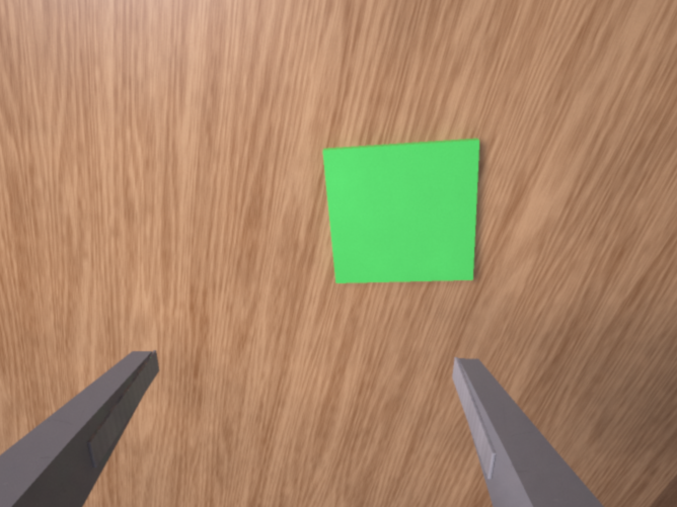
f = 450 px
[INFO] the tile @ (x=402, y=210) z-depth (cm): 20.6
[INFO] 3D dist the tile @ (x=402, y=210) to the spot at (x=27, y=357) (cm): 24.8
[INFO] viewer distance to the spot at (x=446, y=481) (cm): 28.4
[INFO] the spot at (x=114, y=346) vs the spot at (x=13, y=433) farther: spot at (x=13, y=433)
